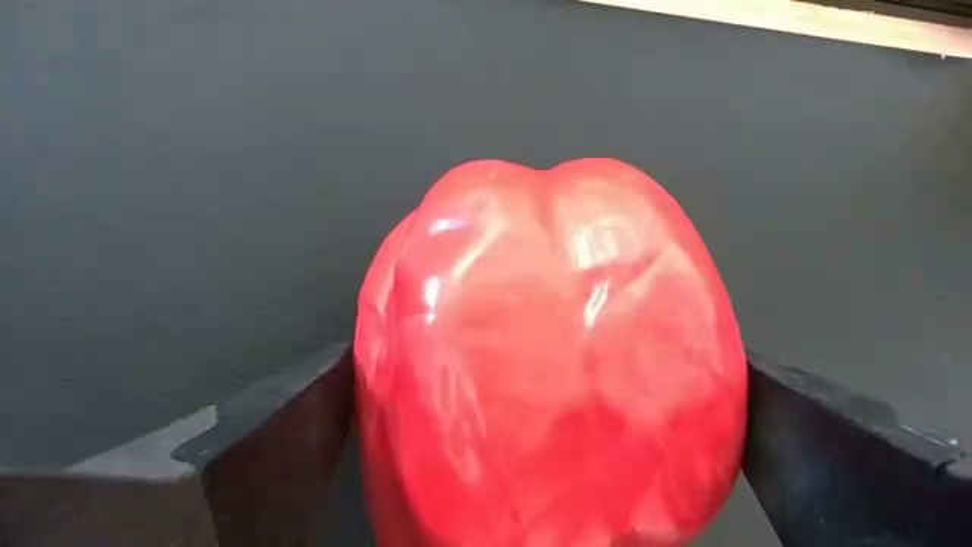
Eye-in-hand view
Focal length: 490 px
### how to center the jaws on the bright red bell pepper located at (555, 350)? left or right, up or down, how much
Use a full sentence.
The gripper is lined up with the bright red bell pepper located at (555, 350) once it moves 0.1 cm right and 1.6 cm up.

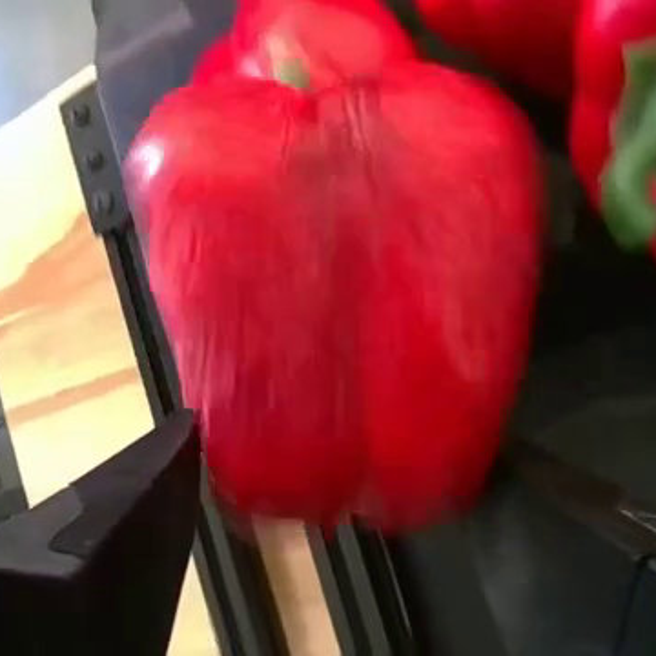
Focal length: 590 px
### how to center the jaws on the bright red bell pepper located at (341, 290)? left or right, up or down, how much
Use a full sentence.
The gripper is lined up with the bright red bell pepper located at (341, 290) once it moves 0.1 cm right and 3.1 cm up.

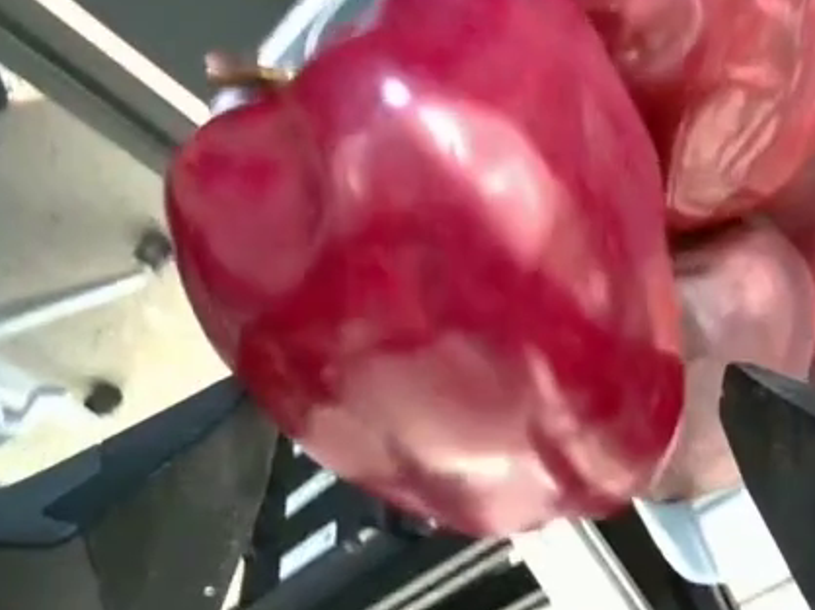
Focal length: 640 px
### how to center the jaws on the tilted apple located at (441, 256)? left or right, up or down, how much
Use a full sentence.
The gripper is lined up with the tilted apple located at (441, 256) once it moves 1.2 cm left and 3.3 cm up.

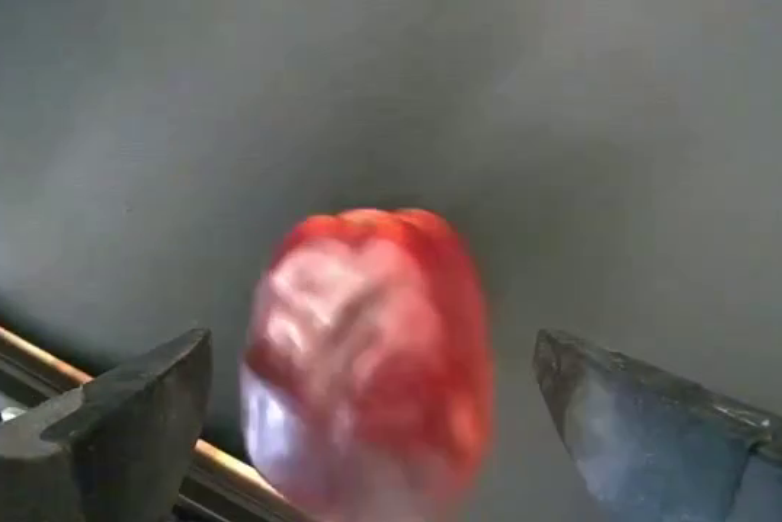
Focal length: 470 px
### how to center the jaws on the red pepper located at (369, 356)? left or right, up or down, how much
Use a full sentence.
The gripper is lined up with the red pepper located at (369, 356) once it moves 0.1 cm left and 0.4 cm down.

